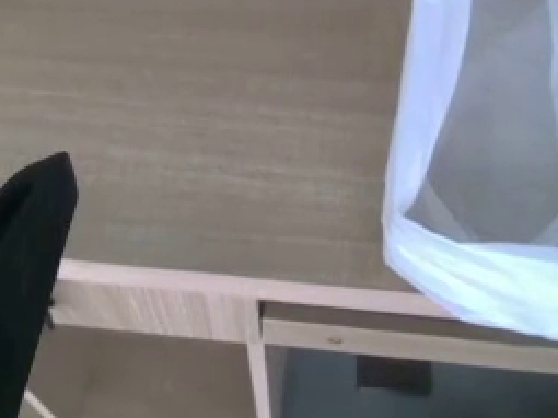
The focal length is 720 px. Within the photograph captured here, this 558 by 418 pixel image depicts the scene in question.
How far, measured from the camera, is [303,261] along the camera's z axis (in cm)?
42.8

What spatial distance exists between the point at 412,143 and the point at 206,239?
0.465ft

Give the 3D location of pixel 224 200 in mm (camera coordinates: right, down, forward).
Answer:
(-34, -6, 450)

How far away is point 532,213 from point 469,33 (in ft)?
0.494

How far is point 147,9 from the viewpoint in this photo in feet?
1.772

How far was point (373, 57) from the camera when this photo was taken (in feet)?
1.696

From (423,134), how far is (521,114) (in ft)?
0.501

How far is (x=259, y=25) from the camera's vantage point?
1.748 ft

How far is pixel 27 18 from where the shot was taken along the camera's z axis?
0.531 meters

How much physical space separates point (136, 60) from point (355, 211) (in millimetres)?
196

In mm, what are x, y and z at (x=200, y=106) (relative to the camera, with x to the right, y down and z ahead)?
(-54, -71, 490)

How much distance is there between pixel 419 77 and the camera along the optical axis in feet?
1.236

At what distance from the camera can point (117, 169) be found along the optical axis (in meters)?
0.461

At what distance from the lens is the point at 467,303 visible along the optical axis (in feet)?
1.242

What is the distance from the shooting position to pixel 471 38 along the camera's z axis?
1.700 ft

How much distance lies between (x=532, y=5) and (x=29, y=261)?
50.9 cm

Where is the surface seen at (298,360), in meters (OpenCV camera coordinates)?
(0.031, 0.238, 1.132)
